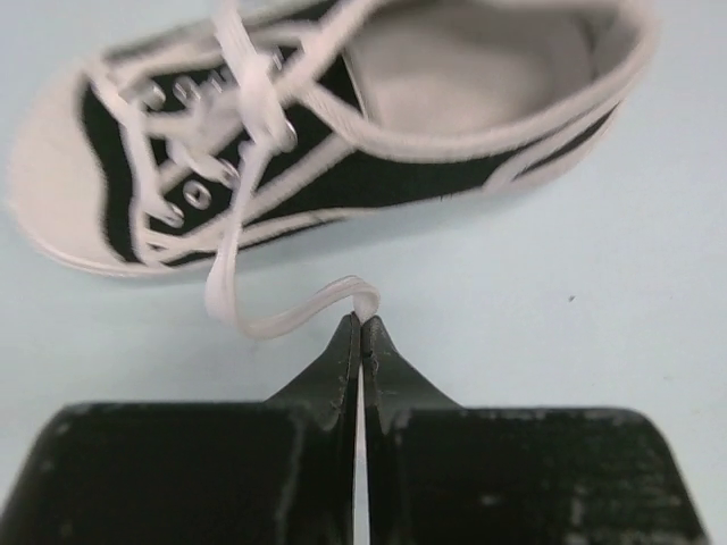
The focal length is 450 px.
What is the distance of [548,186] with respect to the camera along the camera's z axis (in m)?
0.198

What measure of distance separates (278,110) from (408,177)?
0.042 metres

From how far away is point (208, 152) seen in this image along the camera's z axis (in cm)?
14.6

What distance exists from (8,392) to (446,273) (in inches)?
9.61

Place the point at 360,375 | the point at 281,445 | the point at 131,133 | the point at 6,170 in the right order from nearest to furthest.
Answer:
1. the point at 281,445
2. the point at 360,375
3. the point at 131,133
4. the point at 6,170

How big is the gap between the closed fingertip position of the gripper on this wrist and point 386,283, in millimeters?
64

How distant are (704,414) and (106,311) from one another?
0.301 metres

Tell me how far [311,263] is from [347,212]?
0.065 metres

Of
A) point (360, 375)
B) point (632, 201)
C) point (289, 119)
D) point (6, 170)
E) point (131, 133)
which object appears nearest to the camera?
point (360, 375)

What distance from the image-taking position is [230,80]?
0.136m

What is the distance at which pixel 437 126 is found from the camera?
0.538 ft

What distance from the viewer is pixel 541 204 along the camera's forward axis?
199mm

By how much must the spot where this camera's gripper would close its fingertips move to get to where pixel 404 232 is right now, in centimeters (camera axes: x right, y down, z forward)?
(1.9, -3.8, 5.7)

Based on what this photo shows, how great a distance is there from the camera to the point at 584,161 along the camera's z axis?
194mm

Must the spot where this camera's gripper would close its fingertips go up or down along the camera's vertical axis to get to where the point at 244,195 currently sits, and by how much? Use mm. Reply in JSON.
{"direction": "up", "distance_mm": 43}

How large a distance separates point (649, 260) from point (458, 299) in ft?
0.287

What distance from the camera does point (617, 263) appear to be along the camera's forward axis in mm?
201

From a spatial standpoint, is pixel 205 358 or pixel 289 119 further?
pixel 205 358

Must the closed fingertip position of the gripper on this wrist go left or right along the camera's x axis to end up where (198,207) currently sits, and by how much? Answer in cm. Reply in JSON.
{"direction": "left", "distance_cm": 5.7}

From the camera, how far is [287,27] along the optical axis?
5.03 inches

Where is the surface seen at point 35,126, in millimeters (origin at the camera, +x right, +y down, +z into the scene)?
(-132, -59, 174)

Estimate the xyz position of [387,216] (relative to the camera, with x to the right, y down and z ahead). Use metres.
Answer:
(0.009, -0.028, 0.205)

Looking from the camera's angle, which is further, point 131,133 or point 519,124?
point 131,133

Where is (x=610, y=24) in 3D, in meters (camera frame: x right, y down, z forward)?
(0.060, -0.062, 0.109)

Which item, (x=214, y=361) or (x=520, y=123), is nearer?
(x=520, y=123)

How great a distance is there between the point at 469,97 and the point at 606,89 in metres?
0.058

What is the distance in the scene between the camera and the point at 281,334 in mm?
219
